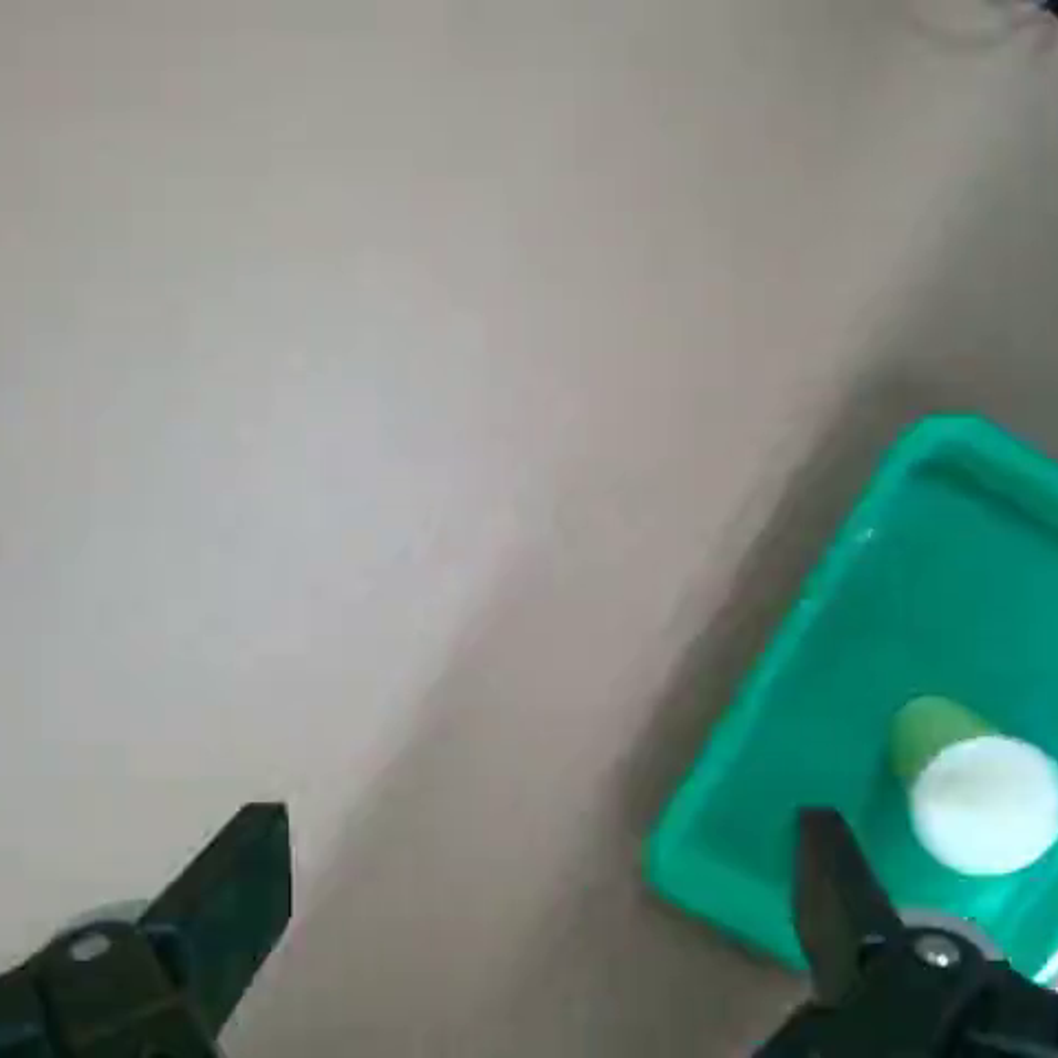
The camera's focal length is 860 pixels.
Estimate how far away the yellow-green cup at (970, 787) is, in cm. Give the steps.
Physical size ≈ 6.8 cm
Edge pixels: (932, 858), (1001, 732)
Size in pixels = √((1001 − 932)² + (858 − 732)²) = 144 px
Depth = focal length × physical size ÷ size in pixels = 860 × 6.8 ÷ 144 = 40.6 cm
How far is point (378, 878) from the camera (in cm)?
50.7
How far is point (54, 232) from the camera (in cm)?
45.9
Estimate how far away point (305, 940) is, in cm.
51.1
